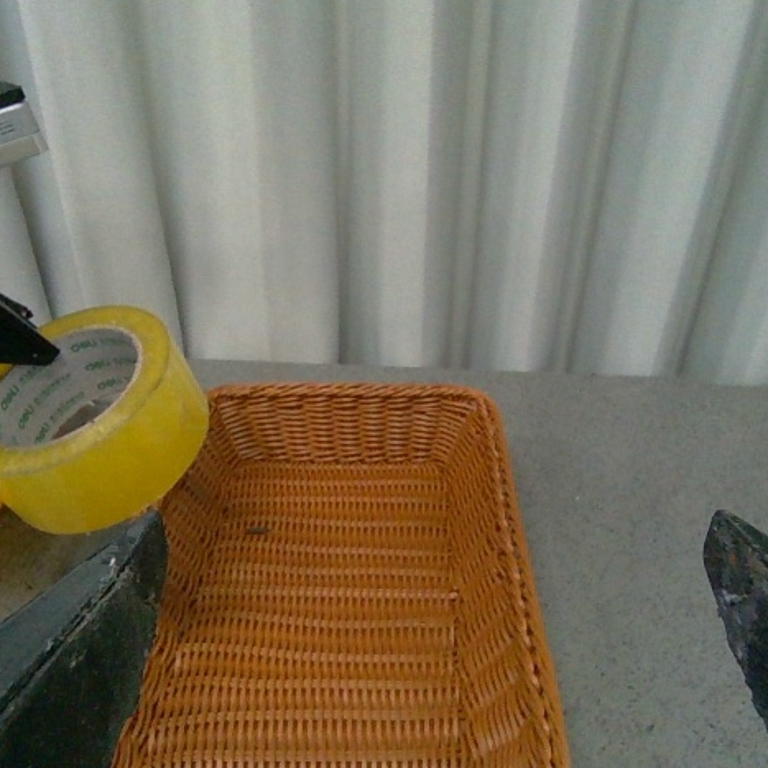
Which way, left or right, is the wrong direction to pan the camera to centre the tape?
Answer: right
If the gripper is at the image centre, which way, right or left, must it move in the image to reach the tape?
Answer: left
